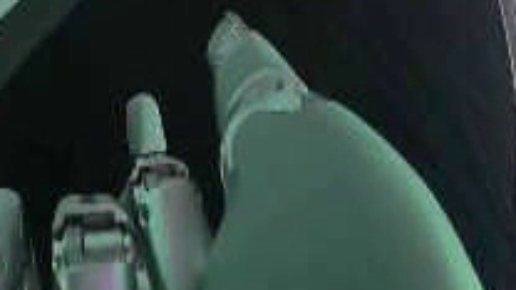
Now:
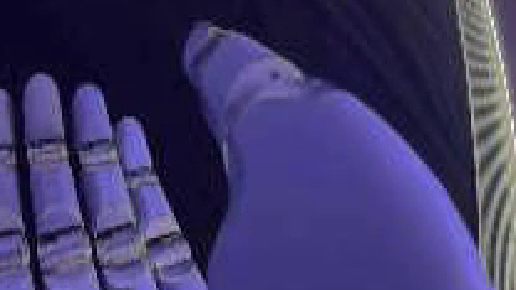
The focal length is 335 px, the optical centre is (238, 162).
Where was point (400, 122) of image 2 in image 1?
[451, 207]
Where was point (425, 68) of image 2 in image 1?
[480, 151]
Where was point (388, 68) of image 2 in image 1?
[441, 151]
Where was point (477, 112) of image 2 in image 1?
out of view
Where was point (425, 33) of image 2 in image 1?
[481, 115]
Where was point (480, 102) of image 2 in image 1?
out of view
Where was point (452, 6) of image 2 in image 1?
[510, 85]
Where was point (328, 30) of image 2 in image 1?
[383, 112]
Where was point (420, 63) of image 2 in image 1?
[475, 146]
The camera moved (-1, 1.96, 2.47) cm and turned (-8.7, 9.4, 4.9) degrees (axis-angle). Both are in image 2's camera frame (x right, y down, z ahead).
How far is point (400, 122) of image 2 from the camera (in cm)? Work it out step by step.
In image 1: (451, 207)
Lens distortion: too large to triangulate
Estimated depth ~ 108.1 cm
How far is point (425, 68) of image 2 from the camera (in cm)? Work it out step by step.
In image 1: (480, 151)
Lens distortion: too large to triangulate
Estimated depth ~ 127.7 cm
